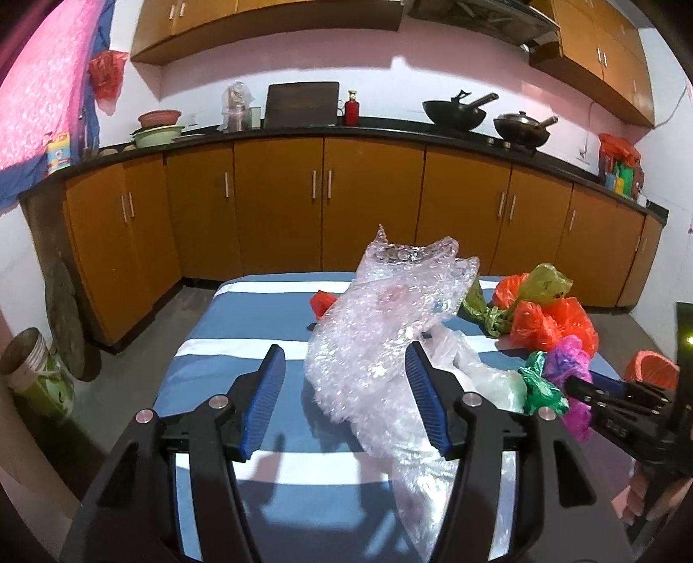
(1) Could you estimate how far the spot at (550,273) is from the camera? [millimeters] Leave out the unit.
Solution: 226
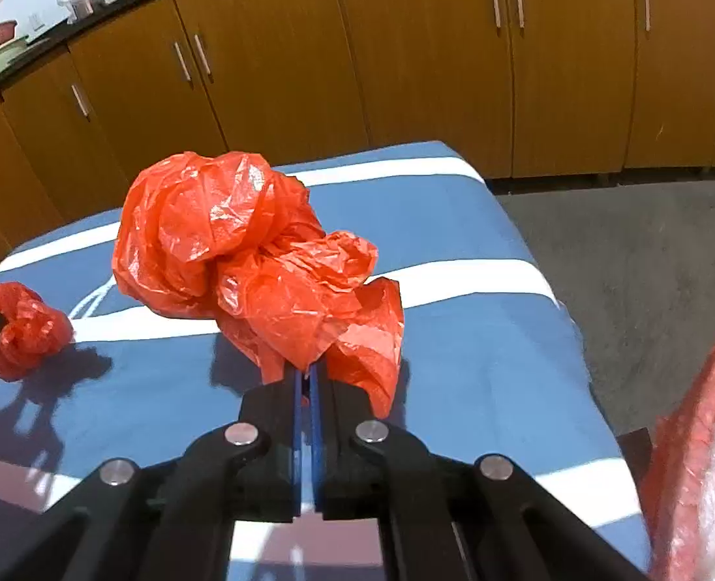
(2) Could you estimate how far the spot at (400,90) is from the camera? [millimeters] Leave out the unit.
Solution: 864
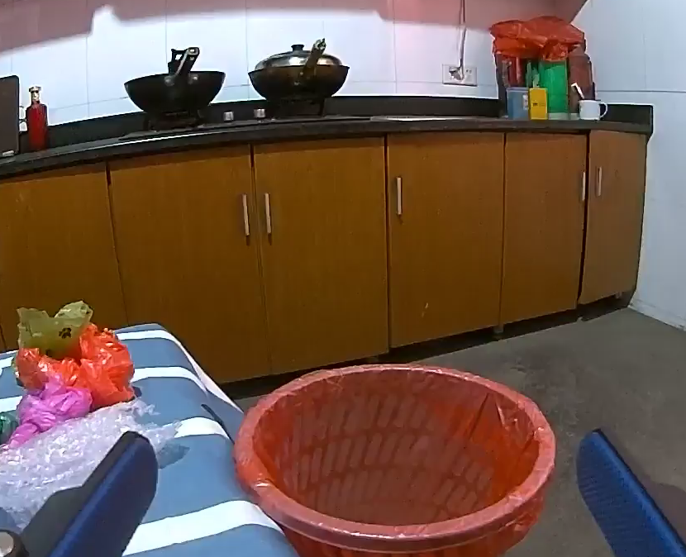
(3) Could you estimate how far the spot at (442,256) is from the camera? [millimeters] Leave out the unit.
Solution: 1534
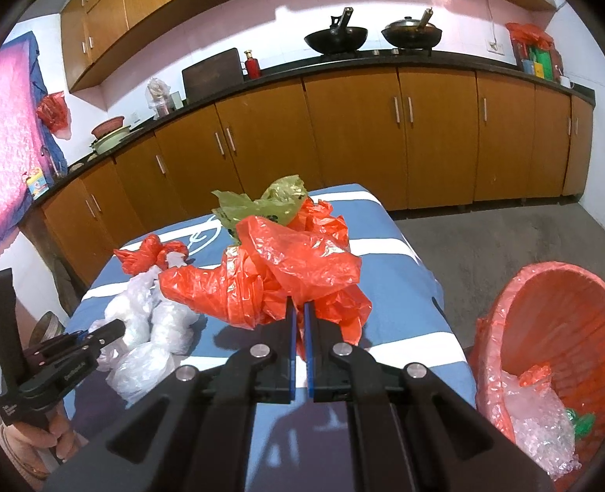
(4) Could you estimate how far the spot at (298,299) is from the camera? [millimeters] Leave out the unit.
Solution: 122
